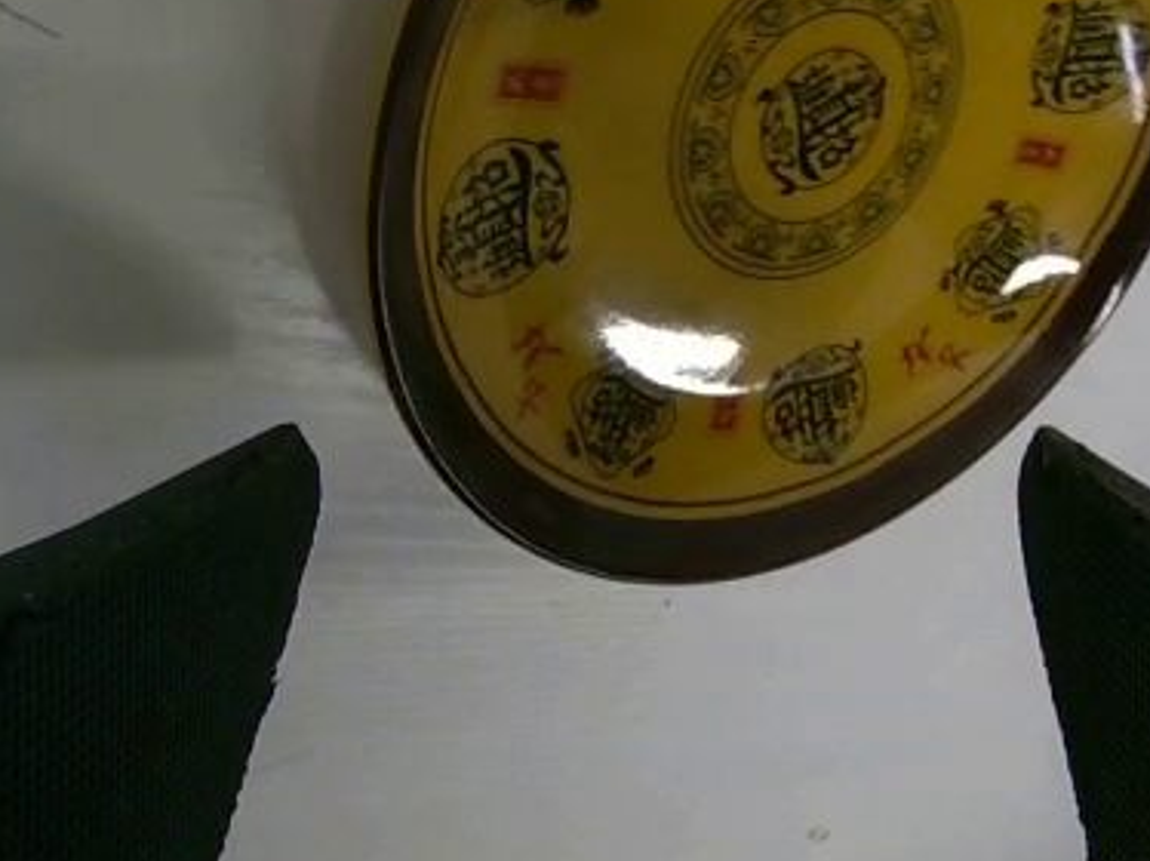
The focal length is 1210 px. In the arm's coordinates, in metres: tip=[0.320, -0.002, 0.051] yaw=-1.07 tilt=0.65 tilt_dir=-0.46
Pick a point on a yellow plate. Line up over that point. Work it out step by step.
Yellow plate: at (807, 66)
Going straight down, the gripper lands at: (542, 325)
Offset right in the image ≈ 0.045 m
Offset up in the image ≈ 0.031 m
Image right, in the arm's axes = (cos(yaw), sin(yaw)) = (cos(-1.07), sin(-1.07)) = (0.480, -0.877)
Image up, in the arm's axes = (-sin(yaw), cos(yaw)) = (0.877, 0.480)
Move = offset right × image right + offset up × image up = 0.045 × (0.480, -0.877) + 0.031 × (0.877, 0.480) = (0.049, -0.025) m
New position = tip + move = (0.320, -0.002) + (0.049, -0.025) = (0.369, -0.027) m
Length of the move = √(0.049² + (-0.025)²) = 0.055 m
Lined up before the move (within 0.02 m)? 0.055 ≥ 0.02, so no
